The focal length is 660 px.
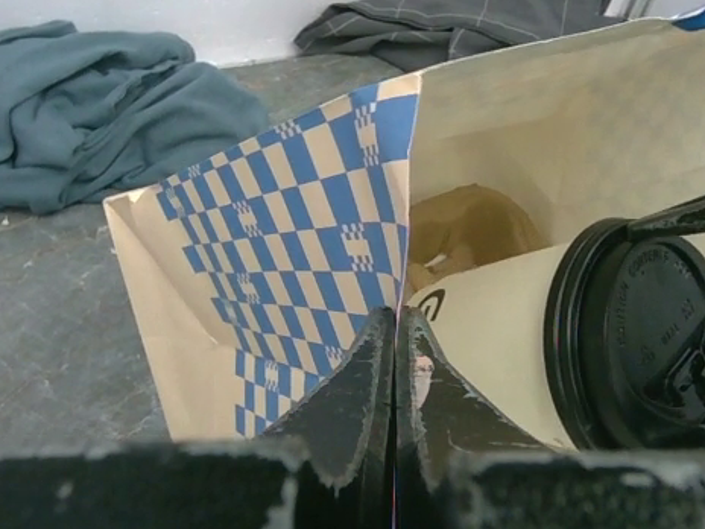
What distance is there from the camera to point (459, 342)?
0.211 meters

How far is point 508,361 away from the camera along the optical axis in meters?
0.206

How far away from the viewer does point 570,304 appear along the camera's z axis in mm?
201

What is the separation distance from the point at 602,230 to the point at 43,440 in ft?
1.053

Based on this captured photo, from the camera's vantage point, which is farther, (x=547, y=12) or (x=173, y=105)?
(x=547, y=12)

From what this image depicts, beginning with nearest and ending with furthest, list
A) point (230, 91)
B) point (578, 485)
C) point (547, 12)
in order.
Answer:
point (578, 485)
point (230, 91)
point (547, 12)

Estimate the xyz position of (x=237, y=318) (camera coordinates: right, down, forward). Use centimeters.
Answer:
(-4.1, 2.0, 24.5)

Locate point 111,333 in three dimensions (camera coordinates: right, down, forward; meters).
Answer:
(-0.151, 0.043, 0.430)

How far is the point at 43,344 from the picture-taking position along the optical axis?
0.419 metres

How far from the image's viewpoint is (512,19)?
667 mm

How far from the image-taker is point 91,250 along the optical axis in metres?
0.473

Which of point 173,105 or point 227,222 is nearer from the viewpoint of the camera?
point 227,222

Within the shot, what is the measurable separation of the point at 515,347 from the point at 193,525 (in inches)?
7.26

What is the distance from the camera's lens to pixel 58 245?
1.548ft

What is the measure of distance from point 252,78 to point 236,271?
456mm

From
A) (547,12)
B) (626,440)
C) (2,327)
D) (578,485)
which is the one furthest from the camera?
(547,12)

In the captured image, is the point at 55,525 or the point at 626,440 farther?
the point at 626,440

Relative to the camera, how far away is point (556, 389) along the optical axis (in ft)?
0.649

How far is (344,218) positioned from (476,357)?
7.2 cm

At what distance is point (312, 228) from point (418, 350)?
7.2cm

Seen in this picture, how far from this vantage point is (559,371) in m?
0.198

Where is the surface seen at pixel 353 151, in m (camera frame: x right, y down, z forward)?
(0.000, -0.027, 0.156)

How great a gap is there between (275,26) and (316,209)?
55.9 centimetres
